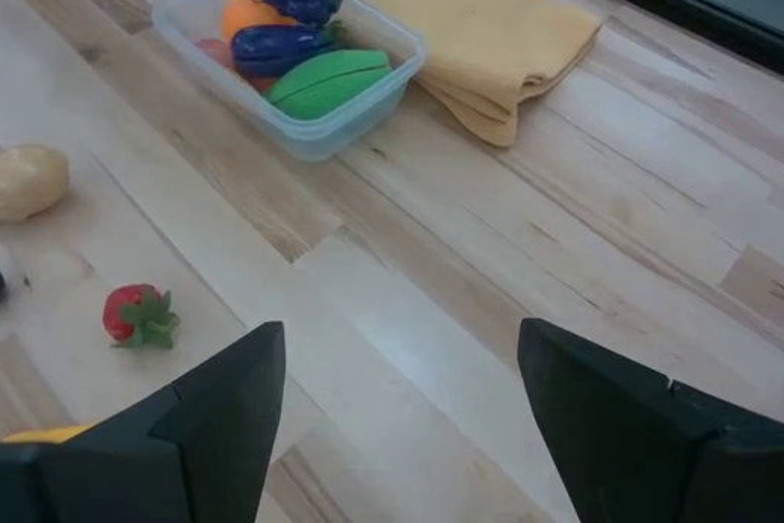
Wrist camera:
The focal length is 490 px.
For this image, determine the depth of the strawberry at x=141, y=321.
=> roughly 25.0 cm
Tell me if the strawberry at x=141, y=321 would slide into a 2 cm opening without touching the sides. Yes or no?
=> no
